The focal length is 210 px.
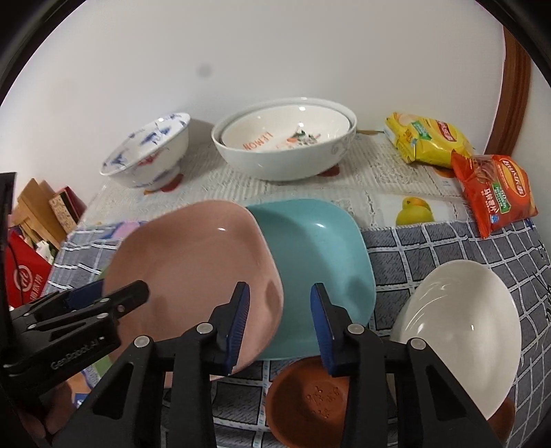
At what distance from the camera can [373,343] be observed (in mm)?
67

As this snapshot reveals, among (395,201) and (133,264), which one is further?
(395,201)

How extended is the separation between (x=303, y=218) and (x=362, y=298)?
0.318ft

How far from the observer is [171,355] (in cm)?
6.3

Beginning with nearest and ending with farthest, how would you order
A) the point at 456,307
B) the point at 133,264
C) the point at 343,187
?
the point at 456,307 → the point at 133,264 → the point at 343,187

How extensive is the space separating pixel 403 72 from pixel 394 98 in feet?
0.20

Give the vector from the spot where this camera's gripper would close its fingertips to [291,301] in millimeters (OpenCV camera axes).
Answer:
(9, 19, 44)

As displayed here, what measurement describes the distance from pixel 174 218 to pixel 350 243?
0.16 metres

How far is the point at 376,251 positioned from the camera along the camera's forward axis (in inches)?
7.44

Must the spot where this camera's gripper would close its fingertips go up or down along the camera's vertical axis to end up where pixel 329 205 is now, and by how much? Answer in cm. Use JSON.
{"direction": "up", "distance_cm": 6.4}

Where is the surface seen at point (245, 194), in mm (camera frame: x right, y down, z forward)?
(-44, -52, 266)

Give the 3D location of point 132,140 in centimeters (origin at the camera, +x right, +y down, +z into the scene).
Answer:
(-29.3, -18.8, 31.4)

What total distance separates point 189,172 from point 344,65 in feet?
1.07

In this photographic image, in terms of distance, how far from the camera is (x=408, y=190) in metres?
0.24

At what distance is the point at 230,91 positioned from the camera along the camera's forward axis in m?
0.31

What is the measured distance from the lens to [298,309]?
168 millimetres

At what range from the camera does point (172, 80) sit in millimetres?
279

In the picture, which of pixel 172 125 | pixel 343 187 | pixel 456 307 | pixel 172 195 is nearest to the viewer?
pixel 456 307

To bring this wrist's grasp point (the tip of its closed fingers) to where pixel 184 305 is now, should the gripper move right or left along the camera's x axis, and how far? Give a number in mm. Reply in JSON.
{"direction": "left", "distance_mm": 75}

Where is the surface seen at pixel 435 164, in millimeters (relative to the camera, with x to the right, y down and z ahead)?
(245, -112, 256)

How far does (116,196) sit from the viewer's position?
0.32 meters

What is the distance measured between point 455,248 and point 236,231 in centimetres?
22.8

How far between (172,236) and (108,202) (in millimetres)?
289

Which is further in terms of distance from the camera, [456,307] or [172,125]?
[172,125]

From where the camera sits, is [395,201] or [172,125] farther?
[172,125]

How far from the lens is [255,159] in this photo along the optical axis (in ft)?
0.70

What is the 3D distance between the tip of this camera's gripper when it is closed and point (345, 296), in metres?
0.06
